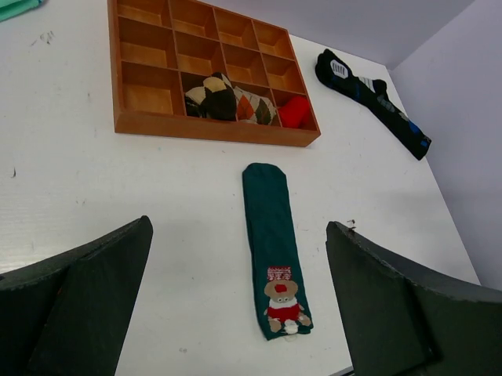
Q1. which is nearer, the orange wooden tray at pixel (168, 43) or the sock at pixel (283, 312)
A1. sock

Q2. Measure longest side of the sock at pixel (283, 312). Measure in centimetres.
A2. 25.8

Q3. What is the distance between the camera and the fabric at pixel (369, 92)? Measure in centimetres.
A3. 77.1

